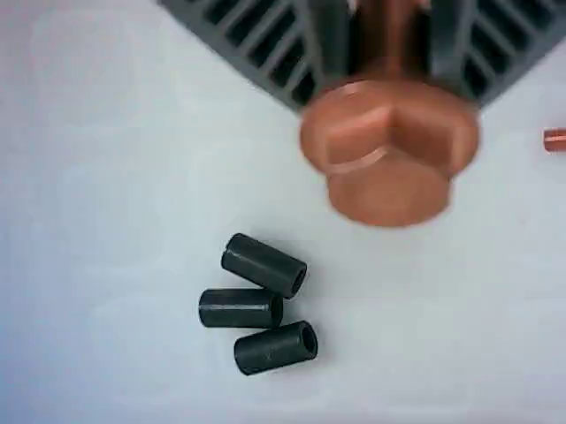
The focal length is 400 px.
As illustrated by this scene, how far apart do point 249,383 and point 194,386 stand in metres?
0.04

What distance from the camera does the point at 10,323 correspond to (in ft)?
0.97

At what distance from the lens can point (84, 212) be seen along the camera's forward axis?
326mm

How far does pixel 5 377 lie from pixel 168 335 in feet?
0.38

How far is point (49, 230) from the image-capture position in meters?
0.32

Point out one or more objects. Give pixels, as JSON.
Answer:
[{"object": "bolt", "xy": [389, 145]}]

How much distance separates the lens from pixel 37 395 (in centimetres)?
28.8

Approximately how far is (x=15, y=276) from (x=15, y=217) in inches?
1.80

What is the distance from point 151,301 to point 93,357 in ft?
0.18

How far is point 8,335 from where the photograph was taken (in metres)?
0.29

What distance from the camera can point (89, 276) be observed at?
1.040ft

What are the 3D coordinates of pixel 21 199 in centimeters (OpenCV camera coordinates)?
(-20.7, -0.8, 31.9)

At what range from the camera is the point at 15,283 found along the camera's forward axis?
30.5cm

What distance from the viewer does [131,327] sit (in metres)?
0.31

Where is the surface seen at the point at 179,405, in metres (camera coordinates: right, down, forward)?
(-0.079, 0.149, 0.305)
